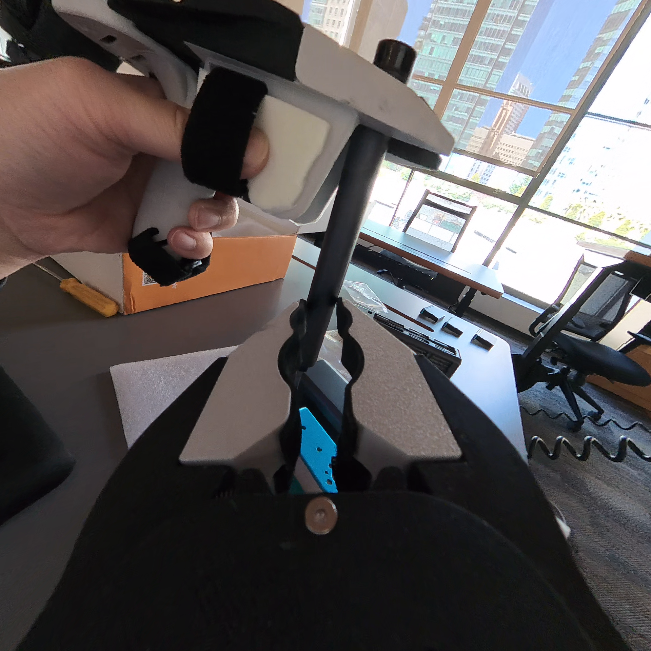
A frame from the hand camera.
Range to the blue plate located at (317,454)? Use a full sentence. The distance between the lens and the blue plate located at (317,454) is 6.3 in.
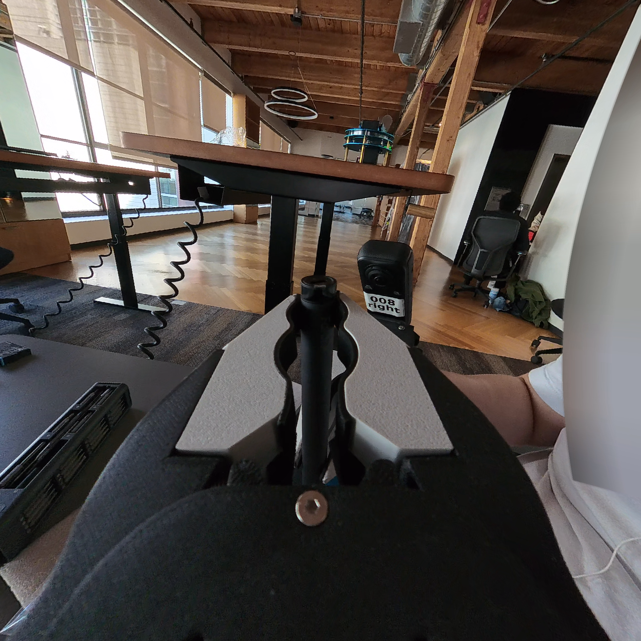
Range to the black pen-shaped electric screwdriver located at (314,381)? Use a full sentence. The distance between the lens and the black pen-shaped electric screwdriver located at (314,381) is 5.4 in.
